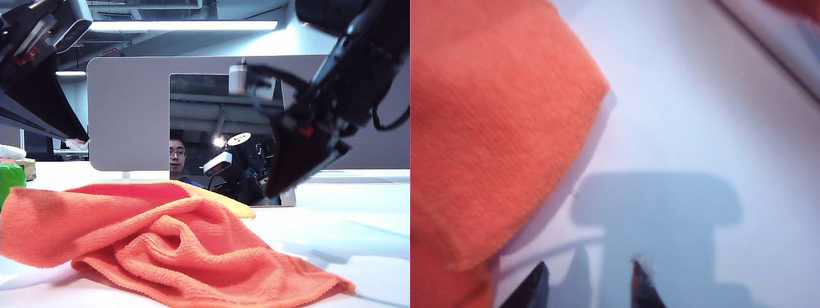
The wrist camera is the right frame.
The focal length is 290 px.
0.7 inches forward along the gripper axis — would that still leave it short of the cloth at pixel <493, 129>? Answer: yes
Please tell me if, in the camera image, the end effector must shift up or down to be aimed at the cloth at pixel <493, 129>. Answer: up
